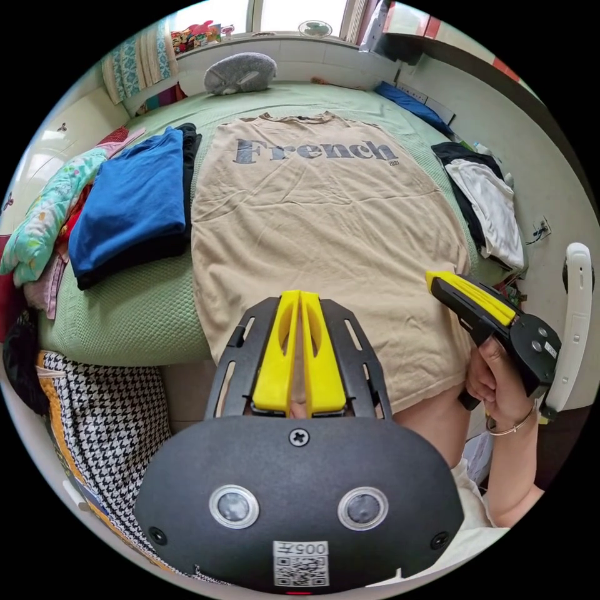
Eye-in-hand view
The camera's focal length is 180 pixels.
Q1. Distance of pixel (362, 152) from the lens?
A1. 31.7 centimetres

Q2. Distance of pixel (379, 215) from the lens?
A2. 26.8 centimetres

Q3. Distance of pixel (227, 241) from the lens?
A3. 24.7 centimetres

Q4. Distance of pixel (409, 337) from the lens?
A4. 18.0 centimetres

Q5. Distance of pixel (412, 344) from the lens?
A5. 17.6 centimetres

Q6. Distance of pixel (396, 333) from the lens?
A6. 18.4 centimetres

